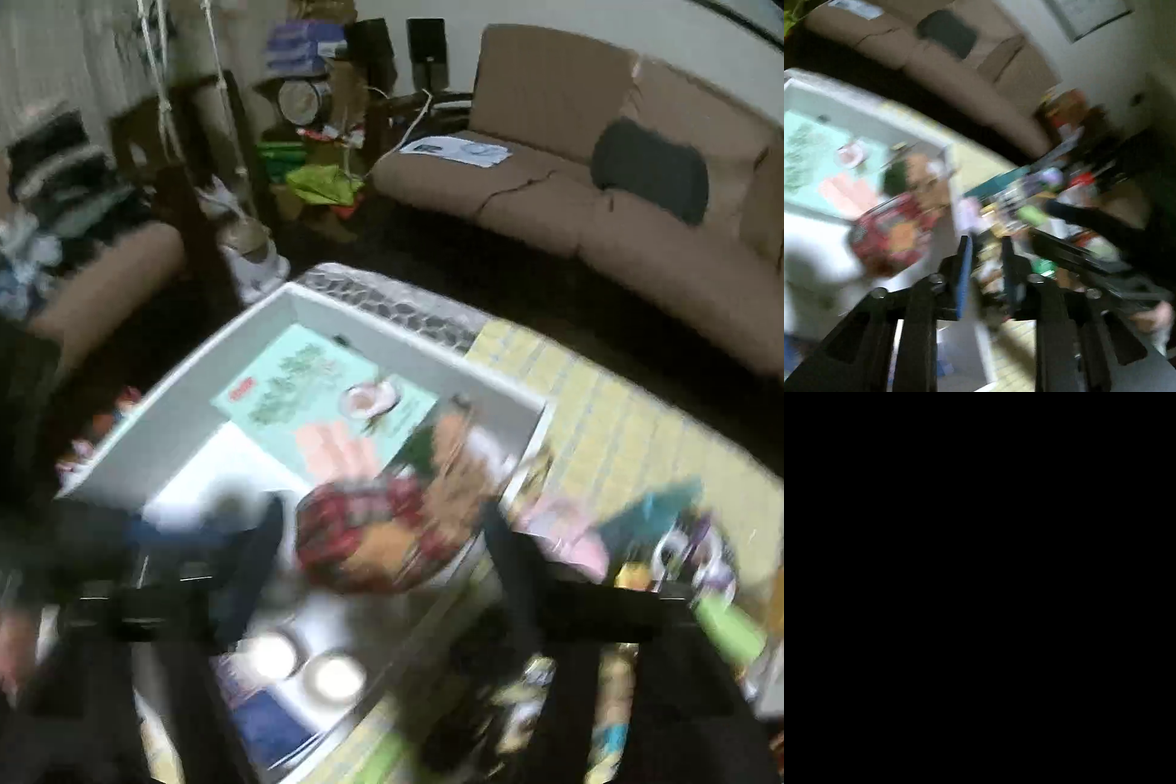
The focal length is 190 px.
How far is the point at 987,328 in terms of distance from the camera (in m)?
0.324

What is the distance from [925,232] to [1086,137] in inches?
102.02

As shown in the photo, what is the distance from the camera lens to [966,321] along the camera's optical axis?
0.217 meters

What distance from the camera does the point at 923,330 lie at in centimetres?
5.3

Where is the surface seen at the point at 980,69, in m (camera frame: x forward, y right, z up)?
(1.203, -0.003, 0.944)

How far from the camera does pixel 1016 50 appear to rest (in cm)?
115.4

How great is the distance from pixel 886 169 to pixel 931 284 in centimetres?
24.4

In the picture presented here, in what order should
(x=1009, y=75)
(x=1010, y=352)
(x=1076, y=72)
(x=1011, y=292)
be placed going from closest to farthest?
(x=1011, y=292)
(x=1010, y=352)
(x=1009, y=75)
(x=1076, y=72)

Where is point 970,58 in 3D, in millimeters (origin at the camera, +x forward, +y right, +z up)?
(1063, -70, 936)

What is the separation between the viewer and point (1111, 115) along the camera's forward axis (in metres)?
2.276

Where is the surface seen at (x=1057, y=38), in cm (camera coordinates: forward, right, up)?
(123.6, 72.7, 150.1)

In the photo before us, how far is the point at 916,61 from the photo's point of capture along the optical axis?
66.6cm

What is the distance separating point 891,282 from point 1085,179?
0.836 meters

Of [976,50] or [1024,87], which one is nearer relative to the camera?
[976,50]

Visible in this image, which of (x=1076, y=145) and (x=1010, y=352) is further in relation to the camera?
(x=1076, y=145)

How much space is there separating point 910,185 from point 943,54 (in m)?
0.965

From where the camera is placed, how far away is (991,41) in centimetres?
100.9

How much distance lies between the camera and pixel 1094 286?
91mm

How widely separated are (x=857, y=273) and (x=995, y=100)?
1.144 meters

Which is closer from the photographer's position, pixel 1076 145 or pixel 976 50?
pixel 976 50

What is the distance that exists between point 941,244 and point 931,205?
2.58 inches

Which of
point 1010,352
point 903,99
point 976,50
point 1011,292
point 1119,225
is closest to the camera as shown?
point 1011,292

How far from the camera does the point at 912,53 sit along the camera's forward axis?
640mm
